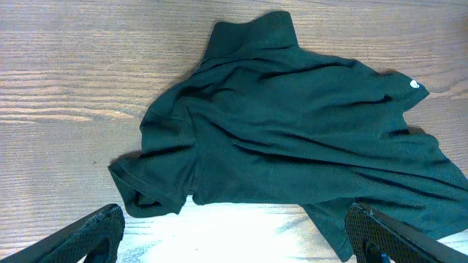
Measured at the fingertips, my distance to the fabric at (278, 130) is 0.303 m.
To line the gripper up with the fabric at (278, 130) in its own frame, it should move 0.071 m to the right and 0.097 m down.
